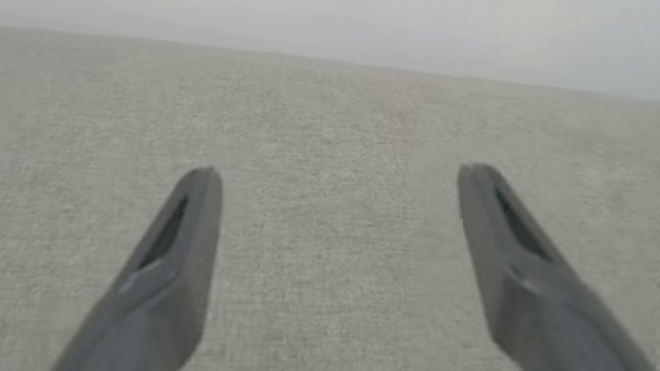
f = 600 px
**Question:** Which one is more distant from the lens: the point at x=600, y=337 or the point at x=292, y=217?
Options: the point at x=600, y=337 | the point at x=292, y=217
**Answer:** the point at x=292, y=217

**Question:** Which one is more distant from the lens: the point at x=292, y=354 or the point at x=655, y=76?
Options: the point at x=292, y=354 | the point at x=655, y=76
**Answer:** the point at x=655, y=76

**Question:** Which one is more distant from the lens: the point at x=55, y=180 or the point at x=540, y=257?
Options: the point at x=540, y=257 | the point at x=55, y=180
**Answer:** the point at x=55, y=180

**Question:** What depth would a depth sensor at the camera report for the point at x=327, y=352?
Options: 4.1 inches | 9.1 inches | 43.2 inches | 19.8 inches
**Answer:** 9.1 inches

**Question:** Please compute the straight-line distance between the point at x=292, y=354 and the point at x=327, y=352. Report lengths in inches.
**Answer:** 0.5 inches

